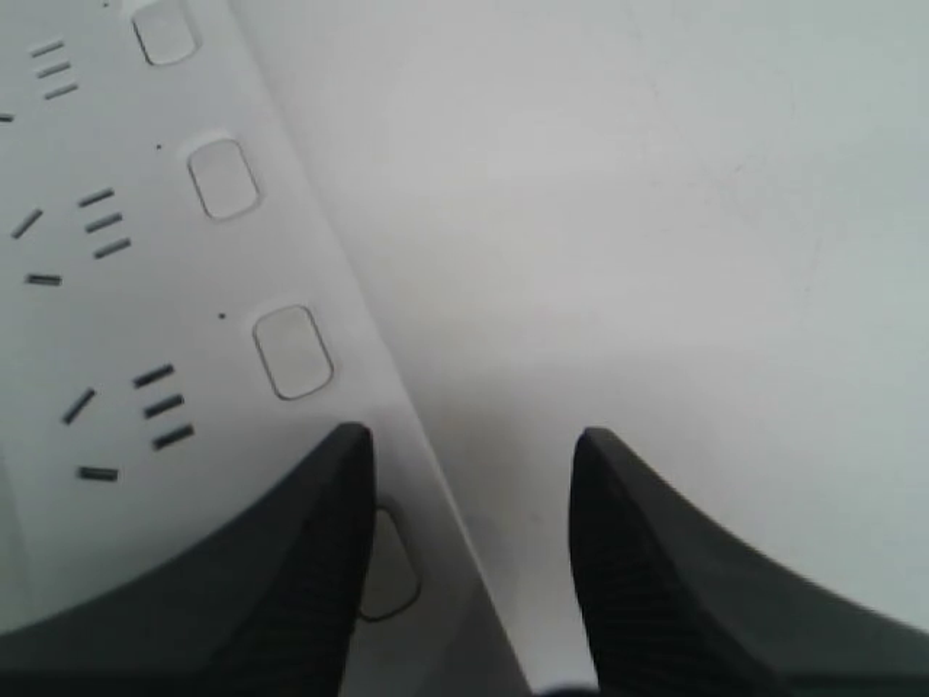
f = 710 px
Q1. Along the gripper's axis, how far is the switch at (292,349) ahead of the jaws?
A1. 0.7 inches

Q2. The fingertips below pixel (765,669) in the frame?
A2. No

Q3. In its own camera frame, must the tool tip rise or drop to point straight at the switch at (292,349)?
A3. Up

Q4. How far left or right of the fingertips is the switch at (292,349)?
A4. Left by 1.3 inches

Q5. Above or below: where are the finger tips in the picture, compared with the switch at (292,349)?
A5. Below

